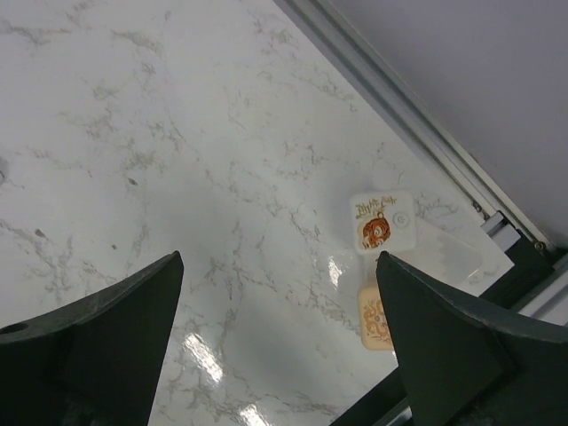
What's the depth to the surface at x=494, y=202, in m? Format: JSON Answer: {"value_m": 0.413}
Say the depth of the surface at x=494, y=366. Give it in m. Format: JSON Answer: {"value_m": 0.067}
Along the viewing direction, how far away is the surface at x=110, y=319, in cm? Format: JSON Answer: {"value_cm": 8.8}
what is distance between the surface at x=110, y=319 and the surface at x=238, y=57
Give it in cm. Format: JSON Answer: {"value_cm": 40.5}
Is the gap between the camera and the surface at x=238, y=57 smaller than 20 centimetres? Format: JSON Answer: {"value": false}
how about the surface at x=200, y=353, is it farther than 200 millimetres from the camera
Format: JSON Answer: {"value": true}
